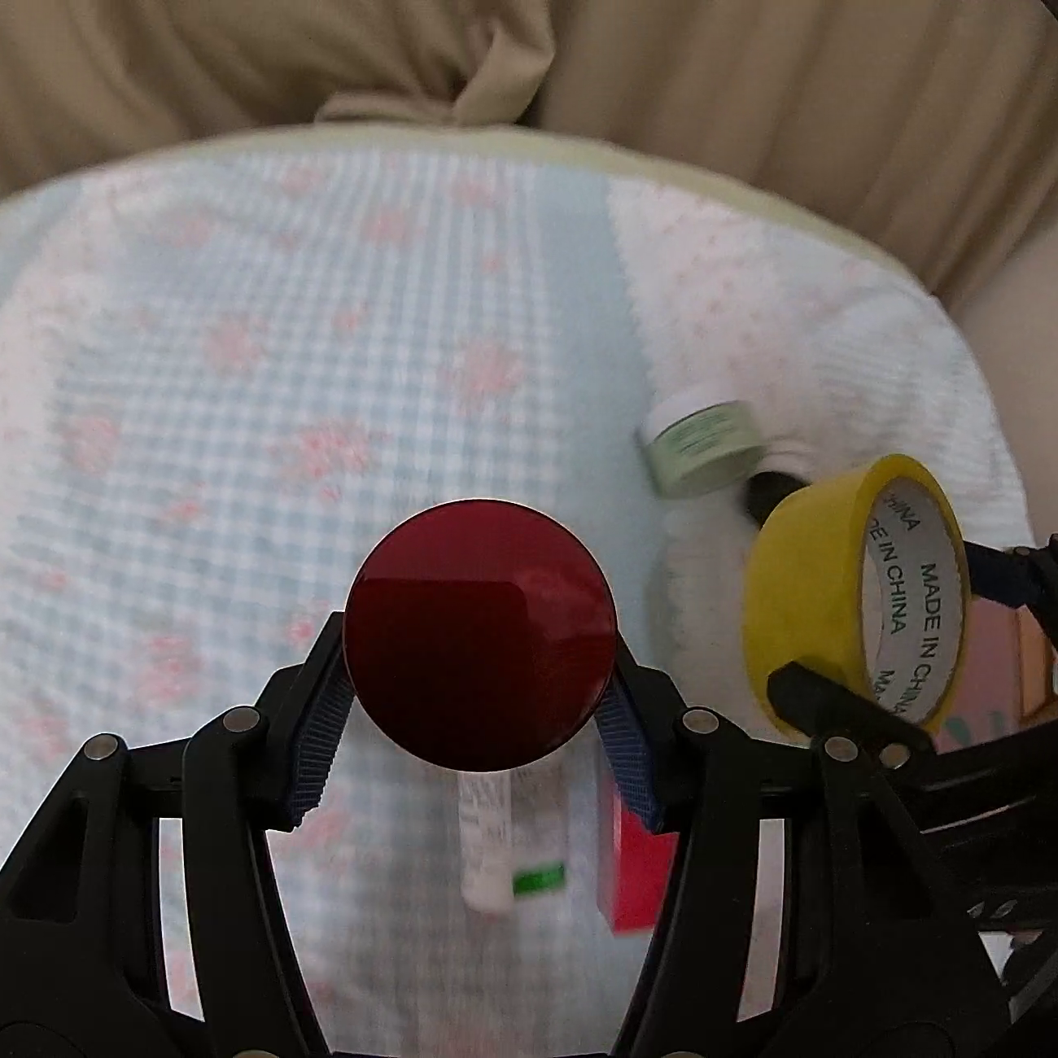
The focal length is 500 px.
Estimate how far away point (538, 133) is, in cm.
47.8
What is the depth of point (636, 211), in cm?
44.3
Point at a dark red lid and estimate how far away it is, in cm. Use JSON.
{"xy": [480, 636], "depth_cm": 8.8}
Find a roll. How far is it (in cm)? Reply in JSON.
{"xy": [854, 593], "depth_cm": 9.1}
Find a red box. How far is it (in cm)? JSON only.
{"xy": [636, 870], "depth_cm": 18.9}
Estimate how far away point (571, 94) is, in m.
0.419
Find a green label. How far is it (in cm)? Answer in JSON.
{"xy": [540, 879], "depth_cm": 21.4}
